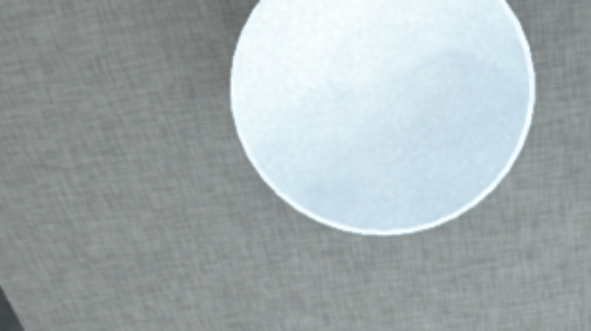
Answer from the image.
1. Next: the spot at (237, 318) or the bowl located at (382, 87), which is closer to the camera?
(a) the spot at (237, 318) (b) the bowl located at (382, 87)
b
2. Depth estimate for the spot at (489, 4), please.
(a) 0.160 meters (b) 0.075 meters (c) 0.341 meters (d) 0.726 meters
c
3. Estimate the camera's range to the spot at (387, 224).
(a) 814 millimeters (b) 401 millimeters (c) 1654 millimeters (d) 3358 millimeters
b
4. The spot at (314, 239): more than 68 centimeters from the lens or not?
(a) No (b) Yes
a
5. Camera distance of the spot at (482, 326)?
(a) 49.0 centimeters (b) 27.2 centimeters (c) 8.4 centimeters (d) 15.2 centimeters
a
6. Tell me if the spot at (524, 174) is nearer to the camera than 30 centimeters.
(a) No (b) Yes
a
